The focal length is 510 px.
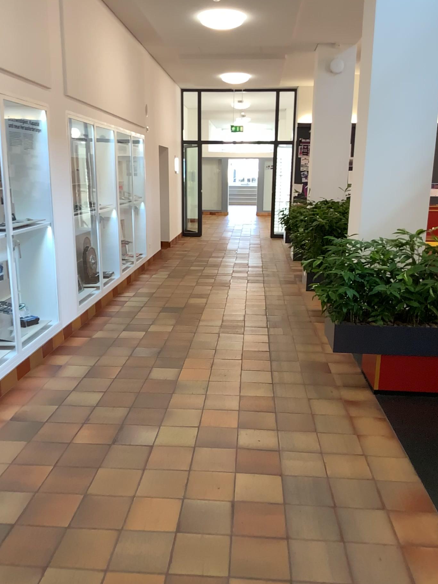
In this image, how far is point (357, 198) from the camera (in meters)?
4.51

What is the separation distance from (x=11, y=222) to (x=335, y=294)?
8.23 feet

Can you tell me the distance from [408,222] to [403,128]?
797 millimetres

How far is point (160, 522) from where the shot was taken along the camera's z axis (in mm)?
2399

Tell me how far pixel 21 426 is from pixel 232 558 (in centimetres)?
173

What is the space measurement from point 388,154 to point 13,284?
3.33 metres

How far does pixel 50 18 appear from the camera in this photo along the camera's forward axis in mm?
4369

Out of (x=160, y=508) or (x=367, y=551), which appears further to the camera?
(x=160, y=508)

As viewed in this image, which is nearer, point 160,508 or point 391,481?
point 160,508

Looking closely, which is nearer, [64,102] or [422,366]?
[422,366]

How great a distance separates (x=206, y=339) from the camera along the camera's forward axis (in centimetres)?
495

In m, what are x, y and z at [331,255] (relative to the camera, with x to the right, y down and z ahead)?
(0.87, -0.28, 3.95)

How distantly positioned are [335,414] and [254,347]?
55.2 inches

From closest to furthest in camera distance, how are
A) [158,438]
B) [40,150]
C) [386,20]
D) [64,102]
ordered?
[158,438], [386,20], [40,150], [64,102]

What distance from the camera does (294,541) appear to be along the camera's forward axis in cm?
229

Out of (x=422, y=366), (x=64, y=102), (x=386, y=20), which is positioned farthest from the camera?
(x=64, y=102)

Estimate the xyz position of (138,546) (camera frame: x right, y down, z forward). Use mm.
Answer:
(-351, 1117, 2244)

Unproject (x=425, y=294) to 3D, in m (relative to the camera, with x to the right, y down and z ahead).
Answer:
(1.48, 0.02, 3.67)

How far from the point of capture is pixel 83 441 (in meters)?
3.11

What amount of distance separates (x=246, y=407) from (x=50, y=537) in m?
1.62

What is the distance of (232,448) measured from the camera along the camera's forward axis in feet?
9.99

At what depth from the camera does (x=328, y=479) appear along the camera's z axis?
274 cm

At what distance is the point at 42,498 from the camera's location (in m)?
2.56
